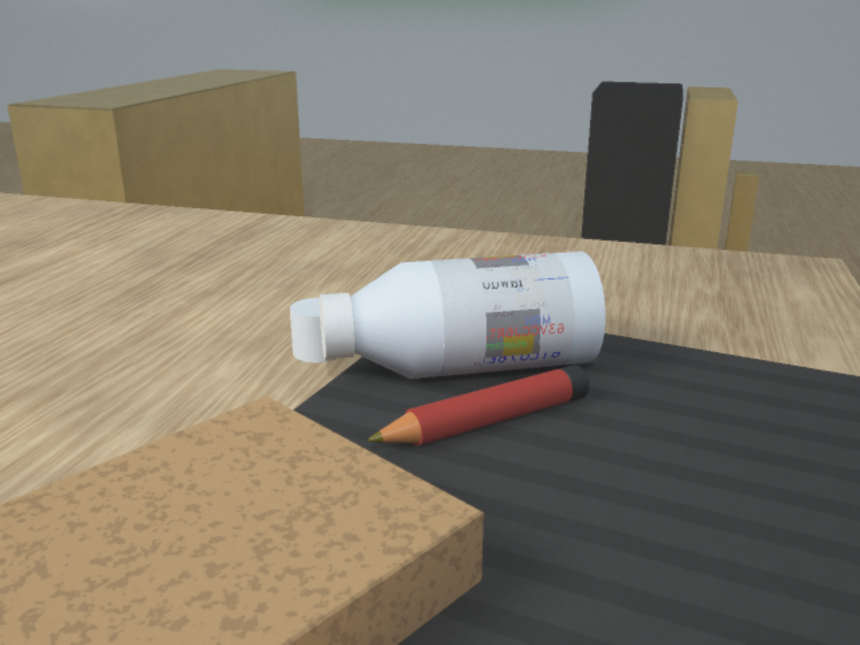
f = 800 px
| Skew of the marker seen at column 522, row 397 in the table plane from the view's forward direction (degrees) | 60 |
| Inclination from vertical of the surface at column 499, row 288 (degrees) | 47 |
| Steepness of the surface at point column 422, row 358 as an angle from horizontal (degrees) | 73 |
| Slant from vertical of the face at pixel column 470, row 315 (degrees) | 23 |
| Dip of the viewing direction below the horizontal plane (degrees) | 22 |
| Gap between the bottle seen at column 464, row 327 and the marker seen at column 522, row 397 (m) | 0.009 |
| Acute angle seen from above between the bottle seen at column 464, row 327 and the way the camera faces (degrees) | 78 |
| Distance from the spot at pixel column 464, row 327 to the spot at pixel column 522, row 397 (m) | 0.041 |
